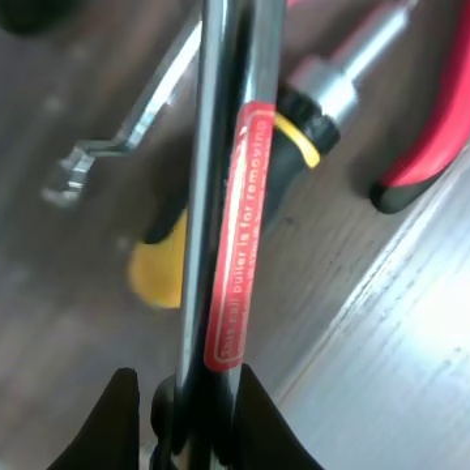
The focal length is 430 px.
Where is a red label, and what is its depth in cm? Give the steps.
Pixel: (253, 129)
Edges: (221, 371), (258, 102)
Apparent size = sqrt((258 - 221)^2 + (371 - 102)^2) = 272 px
Real size: about 4.3 cm
Depth = focal length * real size / apparent size = 430 * 4.3 / 272 = 6.8 cm
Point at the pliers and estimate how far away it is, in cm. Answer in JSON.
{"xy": [417, 170], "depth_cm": 12.3}
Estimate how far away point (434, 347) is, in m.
0.145
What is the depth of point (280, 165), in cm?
11.2
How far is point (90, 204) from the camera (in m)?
0.147
